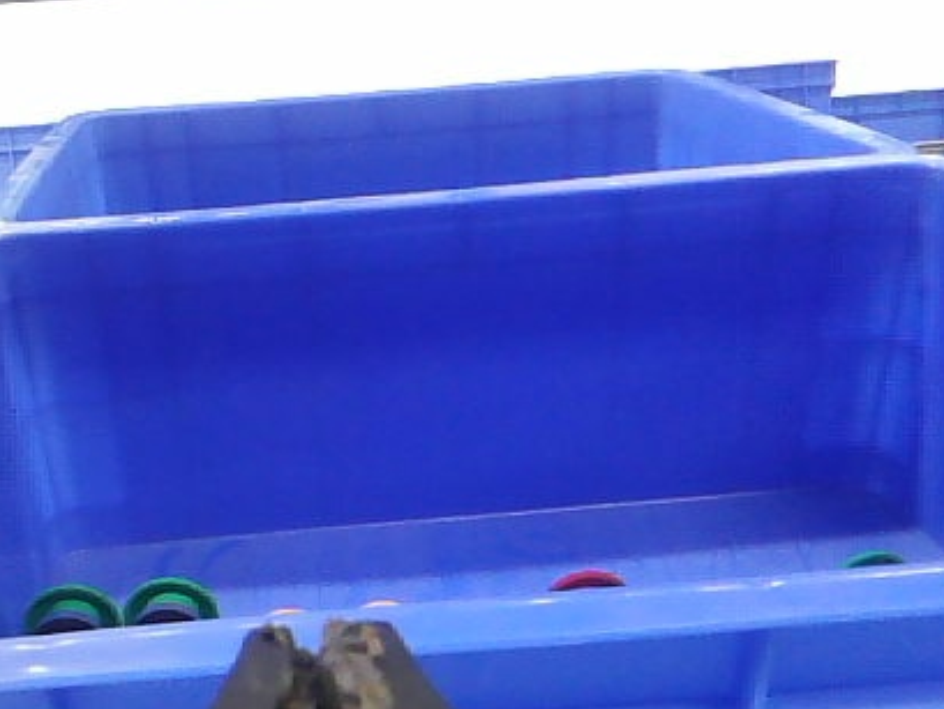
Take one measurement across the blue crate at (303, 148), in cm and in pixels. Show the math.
True span: about 42.3 cm
Opposite edges: (18, 171), (807, 112)
Span in pixels = sqrt((807 - 18)^2 + (171 - 112)^2) = 791 px
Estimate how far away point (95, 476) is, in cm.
53.2
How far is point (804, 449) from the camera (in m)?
0.549
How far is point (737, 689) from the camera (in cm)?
21.7
